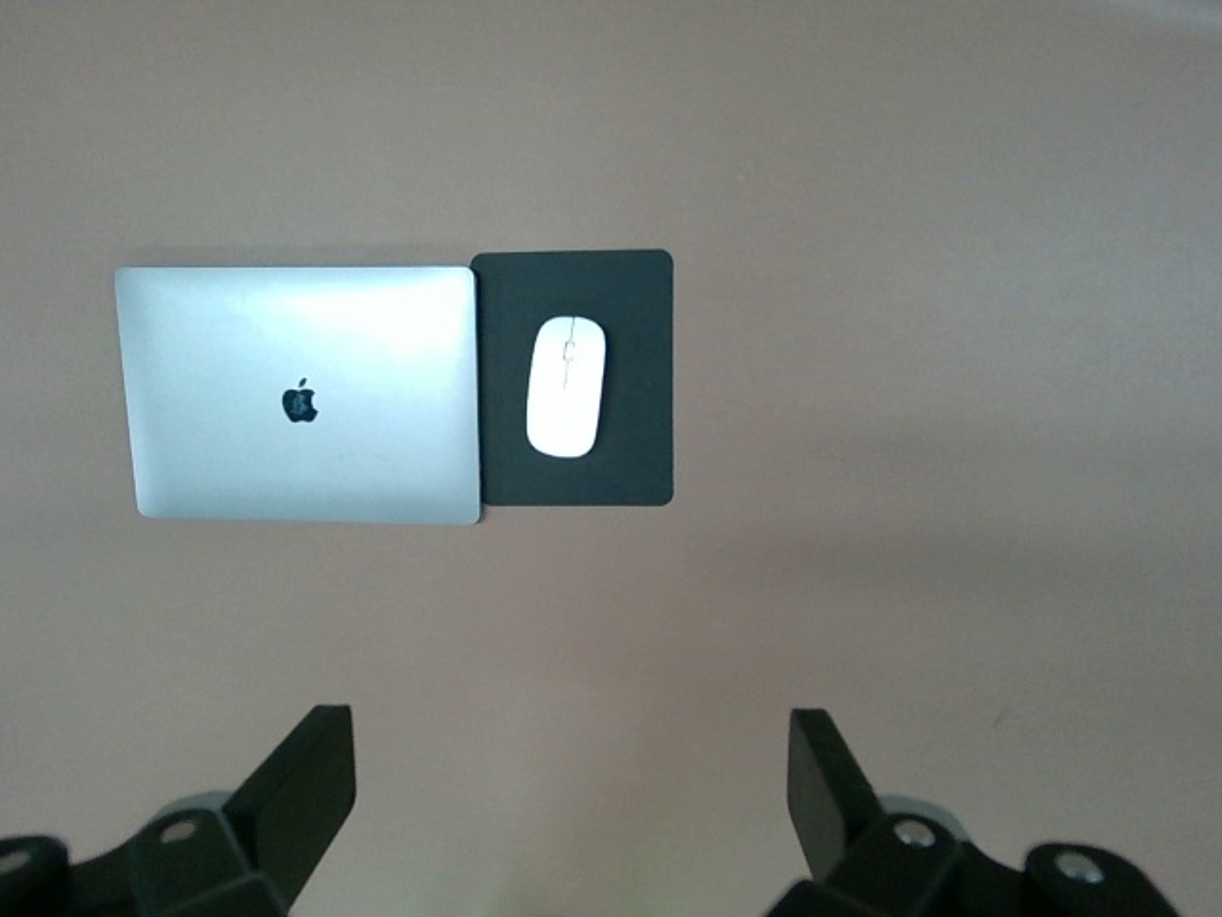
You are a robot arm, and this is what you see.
Give your best guess for how wide the white mouse is.
(a) 1.1 in
(b) 1.6 in
(c) 3.4 in
(d) 2.3 in
Answer:
d
Length of the white mouse?
(a) 8.9 in
(b) 4.5 in
Answer:
b
Find the distance between the white mouse and the camera.
(a) 9.1 in
(b) 14.5 in
(c) 5.7 in
(d) 23.2 in
Answer:
d
